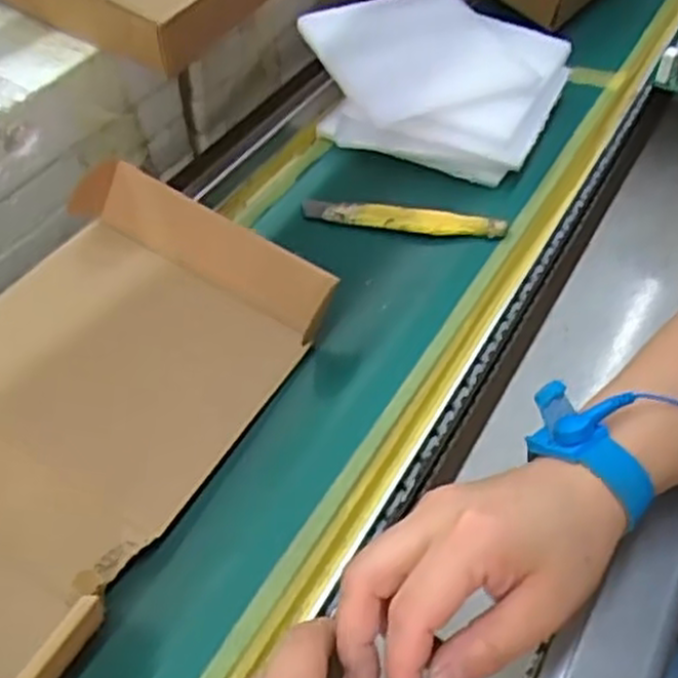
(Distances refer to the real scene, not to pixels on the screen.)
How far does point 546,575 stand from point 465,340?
0.595 feet

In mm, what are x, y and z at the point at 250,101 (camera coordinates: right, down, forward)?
(-79, -217, 724)

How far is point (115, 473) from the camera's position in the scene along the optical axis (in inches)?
15.11

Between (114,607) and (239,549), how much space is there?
5.8cm

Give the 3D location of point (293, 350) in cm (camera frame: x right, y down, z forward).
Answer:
(-2.4, 0.6, 43.7)

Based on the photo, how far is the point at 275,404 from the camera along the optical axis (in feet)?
1.375

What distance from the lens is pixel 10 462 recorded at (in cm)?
37.6

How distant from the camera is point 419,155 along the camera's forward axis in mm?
535

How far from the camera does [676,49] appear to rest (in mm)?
616

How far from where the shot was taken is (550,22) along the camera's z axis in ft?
2.221

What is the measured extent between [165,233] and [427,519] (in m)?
0.246

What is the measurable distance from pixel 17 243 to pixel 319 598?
364mm

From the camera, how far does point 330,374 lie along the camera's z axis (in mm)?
441

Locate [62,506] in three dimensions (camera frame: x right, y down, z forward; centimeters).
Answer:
(-12.6, 7.7, 37.0)

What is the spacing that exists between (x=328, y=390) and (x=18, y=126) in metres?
0.285

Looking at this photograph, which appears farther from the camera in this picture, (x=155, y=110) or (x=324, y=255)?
(x=155, y=110)

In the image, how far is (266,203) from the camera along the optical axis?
540mm

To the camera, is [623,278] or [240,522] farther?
[623,278]

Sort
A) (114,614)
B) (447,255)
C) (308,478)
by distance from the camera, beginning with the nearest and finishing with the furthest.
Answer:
(114,614)
(308,478)
(447,255)

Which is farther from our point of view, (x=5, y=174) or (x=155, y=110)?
(x=155, y=110)

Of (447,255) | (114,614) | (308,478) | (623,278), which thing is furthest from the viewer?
(623,278)

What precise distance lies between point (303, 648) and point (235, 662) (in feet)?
0.194

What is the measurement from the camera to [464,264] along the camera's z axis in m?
0.481
